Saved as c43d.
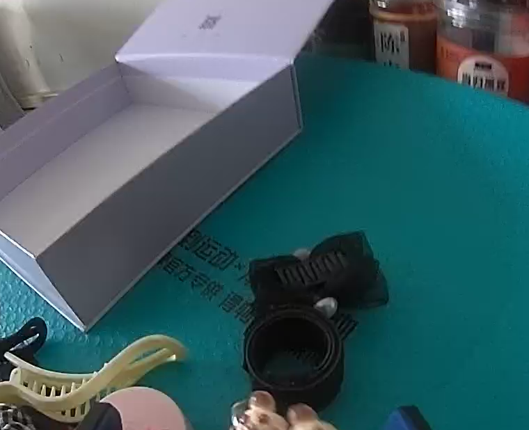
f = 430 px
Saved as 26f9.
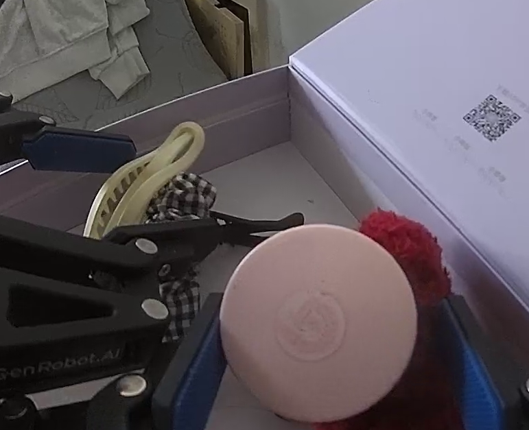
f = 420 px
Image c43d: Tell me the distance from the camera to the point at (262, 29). About 342 mm from the camera.
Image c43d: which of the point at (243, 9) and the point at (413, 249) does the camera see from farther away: The point at (243, 9) is further away.
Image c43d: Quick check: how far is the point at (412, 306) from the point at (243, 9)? Straight line: 309 mm.
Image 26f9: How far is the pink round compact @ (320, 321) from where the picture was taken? 103 mm.
